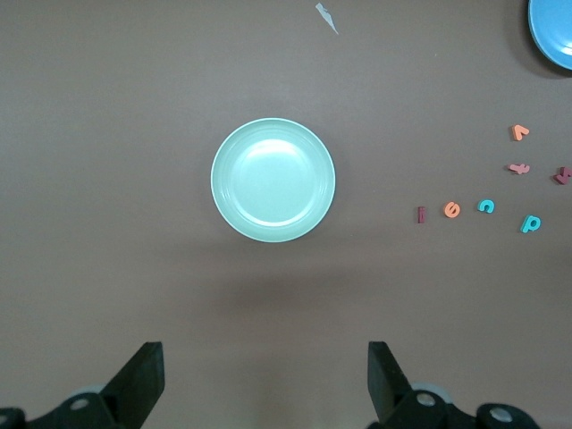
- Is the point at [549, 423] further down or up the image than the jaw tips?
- down
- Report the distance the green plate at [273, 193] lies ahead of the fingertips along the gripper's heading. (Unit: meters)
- 0.42 m
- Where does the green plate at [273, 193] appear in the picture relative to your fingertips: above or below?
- above
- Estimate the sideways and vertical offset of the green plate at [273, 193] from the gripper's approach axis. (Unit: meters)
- 0.02 m to the left and 0.07 m up
